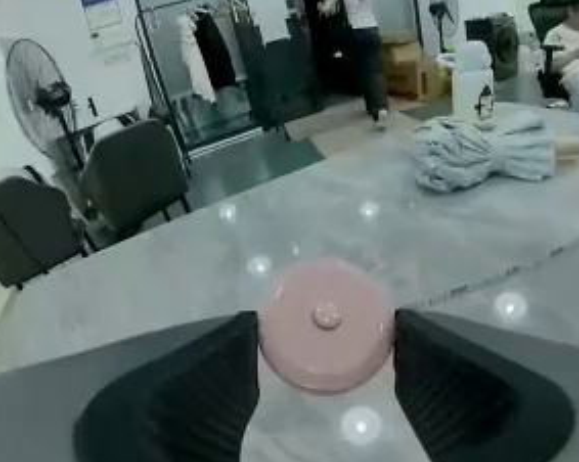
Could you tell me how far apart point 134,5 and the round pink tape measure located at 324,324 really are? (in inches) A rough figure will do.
120 inches
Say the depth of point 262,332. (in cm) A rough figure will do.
10 centimetres
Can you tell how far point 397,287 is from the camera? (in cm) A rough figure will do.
31 centimetres
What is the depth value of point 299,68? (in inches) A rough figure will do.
123 inches
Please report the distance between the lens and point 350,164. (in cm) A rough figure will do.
55 centimetres
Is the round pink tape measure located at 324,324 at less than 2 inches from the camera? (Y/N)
N
